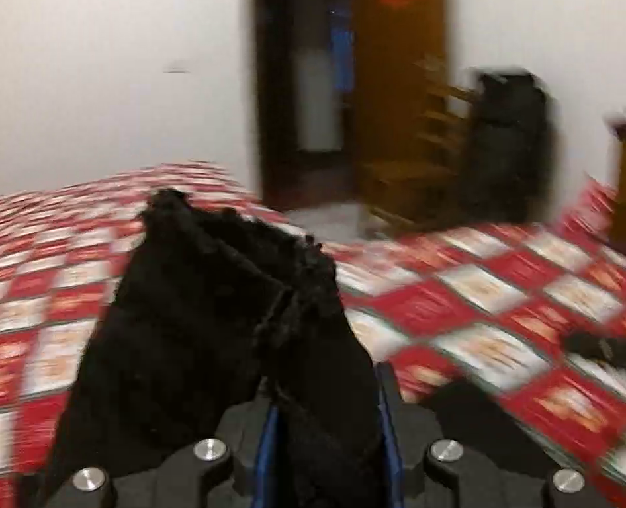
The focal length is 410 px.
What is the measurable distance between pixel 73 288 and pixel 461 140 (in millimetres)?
1776

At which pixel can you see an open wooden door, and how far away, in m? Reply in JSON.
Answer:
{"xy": [402, 45], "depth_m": 2.090}

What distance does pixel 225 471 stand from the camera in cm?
7.0

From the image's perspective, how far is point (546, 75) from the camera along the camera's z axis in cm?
141.8

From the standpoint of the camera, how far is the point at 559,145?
1.48 metres

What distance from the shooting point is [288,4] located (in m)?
2.50

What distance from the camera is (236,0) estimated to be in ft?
6.34

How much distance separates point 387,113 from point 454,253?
2.02 meters

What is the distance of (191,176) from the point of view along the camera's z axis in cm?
107.0

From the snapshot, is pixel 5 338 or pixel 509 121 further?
pixel 509 121

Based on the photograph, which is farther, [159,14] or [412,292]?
[159,14]

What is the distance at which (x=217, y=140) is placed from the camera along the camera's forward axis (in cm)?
215.7

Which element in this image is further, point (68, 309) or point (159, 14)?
point (159, 14)

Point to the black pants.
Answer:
(216, 323)

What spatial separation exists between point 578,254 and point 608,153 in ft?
3.77

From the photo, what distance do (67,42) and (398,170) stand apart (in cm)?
180.0

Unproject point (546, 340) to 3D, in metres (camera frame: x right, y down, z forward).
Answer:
(0.227, 0.083, 0.343)

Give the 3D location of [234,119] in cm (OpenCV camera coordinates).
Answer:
(-44.4, -75.8, 217.2)

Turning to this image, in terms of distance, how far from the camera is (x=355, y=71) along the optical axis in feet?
8.30

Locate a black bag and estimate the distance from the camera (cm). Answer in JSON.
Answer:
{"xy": [507, 137], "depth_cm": 157.7}
